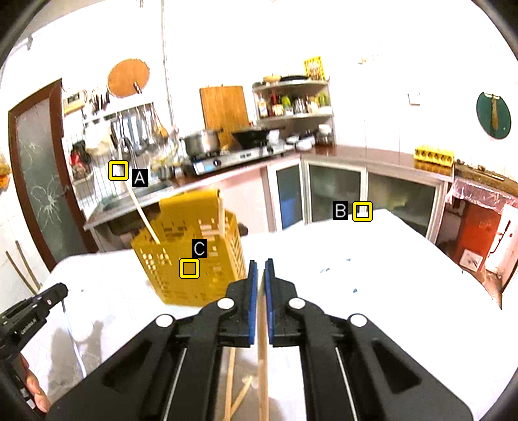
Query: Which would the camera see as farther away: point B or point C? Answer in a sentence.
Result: Point B, it's more distant.
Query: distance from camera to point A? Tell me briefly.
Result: About 1.17 metres from the camera.
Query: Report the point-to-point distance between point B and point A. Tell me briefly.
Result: Approximately 1.74 metres.
